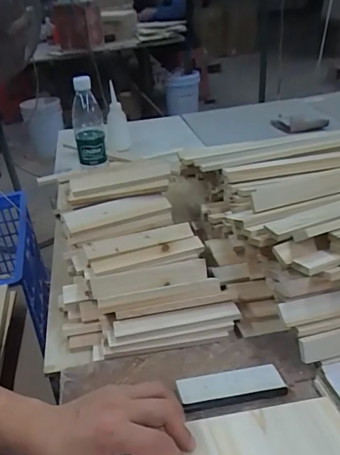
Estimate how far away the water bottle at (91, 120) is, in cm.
81.0
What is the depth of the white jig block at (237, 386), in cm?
42.8
